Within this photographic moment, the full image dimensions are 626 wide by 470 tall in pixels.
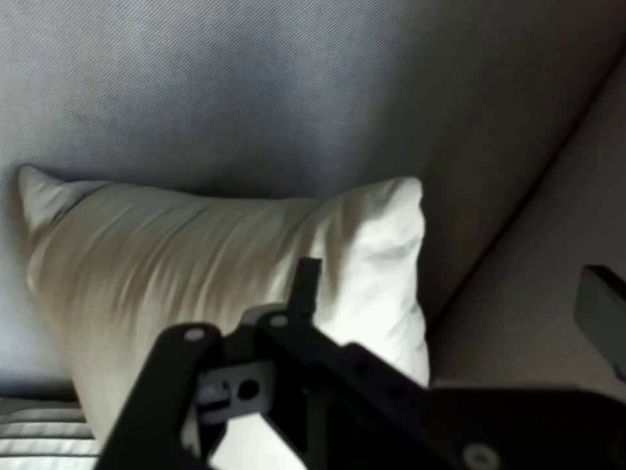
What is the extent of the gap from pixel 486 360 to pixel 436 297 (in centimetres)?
9.6

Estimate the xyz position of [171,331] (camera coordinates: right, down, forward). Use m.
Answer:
(-0.031, 0.022, 0.110)

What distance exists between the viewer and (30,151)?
0.331m

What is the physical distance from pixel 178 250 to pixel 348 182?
0.141 meters

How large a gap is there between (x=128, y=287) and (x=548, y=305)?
23.6 cm

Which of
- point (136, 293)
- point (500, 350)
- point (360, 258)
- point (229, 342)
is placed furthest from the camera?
point (500, 350)

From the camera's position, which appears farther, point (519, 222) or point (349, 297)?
point (519, 222)

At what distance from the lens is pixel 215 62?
11.57 inches

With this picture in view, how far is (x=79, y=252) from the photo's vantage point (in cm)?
27.9

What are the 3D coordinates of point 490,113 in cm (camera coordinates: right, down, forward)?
(11.8, -8.1, 30.9)

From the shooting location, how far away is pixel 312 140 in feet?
1.062

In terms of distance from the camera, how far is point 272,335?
0.361ft

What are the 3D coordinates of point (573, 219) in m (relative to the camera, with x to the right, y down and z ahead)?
(0.160, -0.009, 0.282)

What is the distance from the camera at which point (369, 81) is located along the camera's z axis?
0.299 metres

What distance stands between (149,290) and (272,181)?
0.425 feet

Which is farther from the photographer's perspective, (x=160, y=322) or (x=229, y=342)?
(x=160, y=322)

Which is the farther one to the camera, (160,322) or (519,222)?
(519,222)

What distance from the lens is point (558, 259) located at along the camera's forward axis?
0.283 metres

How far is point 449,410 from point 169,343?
62 mm

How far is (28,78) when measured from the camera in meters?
0.302

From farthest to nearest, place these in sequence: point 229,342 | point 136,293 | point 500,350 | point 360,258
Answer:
point 500,350
point 136,293
point 360,258
point 229,342

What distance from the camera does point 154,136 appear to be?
32.3cm
